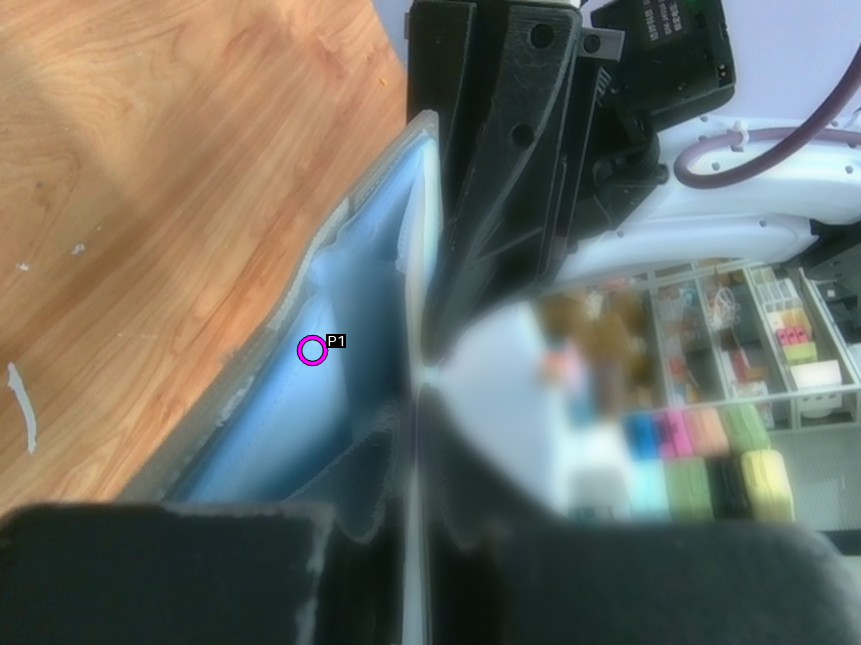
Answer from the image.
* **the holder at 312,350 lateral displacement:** 0.019 m to the left
